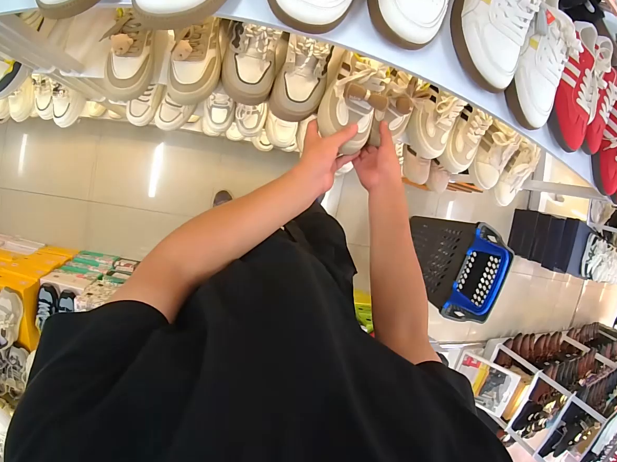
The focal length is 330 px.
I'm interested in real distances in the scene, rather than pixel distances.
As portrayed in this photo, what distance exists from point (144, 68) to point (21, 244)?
1209 mm

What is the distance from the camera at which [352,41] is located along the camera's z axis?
0.903ft

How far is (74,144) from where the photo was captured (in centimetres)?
119.4

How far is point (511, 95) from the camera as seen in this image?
32.7 centimetres

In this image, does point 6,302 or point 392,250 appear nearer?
point 392,250

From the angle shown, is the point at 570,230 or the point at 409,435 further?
the point at 570,230

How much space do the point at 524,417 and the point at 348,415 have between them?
2.177 m

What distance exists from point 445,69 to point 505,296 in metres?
2.683

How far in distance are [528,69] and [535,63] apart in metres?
0.014

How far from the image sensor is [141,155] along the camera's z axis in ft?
4.301

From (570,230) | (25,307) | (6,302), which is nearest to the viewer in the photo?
(6,302)

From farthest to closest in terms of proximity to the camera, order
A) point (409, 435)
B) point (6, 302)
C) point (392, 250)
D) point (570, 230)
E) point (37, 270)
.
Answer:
point (570, 230), point (37, 270), point (6, 302), point (392, 250), point (409, 435)

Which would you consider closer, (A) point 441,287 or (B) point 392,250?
(B) point 392,250

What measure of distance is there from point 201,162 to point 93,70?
92.8 centimetres

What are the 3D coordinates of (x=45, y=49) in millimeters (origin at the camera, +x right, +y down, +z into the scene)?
(-524, -380, 413)

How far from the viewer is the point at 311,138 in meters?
0.526

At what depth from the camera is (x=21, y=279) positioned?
2.642 ft

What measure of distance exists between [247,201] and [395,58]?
0.893ft

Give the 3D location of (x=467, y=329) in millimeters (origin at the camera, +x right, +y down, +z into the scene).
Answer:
(1155, 696, 2056)

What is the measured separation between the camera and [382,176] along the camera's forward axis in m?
0.542

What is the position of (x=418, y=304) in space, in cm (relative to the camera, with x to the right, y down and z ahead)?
(17.2, 11.3, 47.4)

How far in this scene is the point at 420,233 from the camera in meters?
1.532

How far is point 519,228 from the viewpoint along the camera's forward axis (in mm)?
1891
